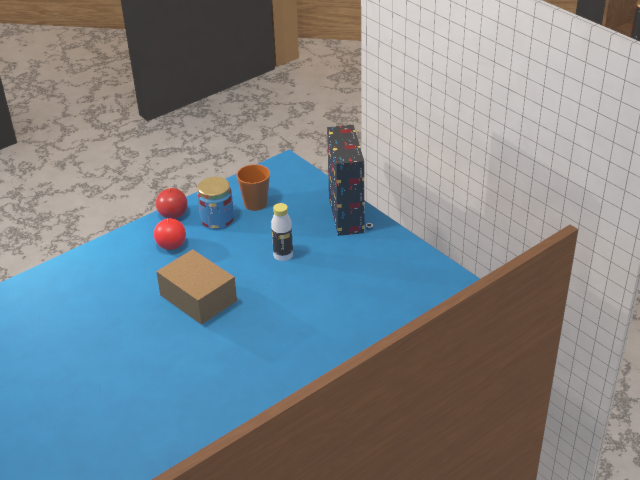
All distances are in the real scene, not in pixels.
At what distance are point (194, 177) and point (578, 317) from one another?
213.8cm

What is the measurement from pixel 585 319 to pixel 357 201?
0.608 metres

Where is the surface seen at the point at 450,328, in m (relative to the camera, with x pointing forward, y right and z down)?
(1.752, 0.228, 0.154)

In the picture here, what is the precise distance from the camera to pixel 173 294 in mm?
2103

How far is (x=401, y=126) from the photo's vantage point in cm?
259.6

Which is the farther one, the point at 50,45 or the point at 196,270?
the point at 50,45

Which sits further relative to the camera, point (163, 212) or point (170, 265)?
point (163, 212)

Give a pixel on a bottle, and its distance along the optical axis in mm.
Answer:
(282,233), 2183 mm

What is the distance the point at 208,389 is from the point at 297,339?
0.705ft

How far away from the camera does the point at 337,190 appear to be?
2.217 meters

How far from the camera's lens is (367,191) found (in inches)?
112.27

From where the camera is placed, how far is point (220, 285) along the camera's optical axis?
2068 millimetres

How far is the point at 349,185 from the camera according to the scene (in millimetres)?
2212

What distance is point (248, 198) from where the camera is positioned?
235.4cm

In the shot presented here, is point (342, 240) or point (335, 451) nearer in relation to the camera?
point (335, 451)

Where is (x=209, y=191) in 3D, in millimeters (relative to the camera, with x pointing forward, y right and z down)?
(2274, -250, -110)

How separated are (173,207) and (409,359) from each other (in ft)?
2.716

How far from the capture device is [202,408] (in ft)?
6.223
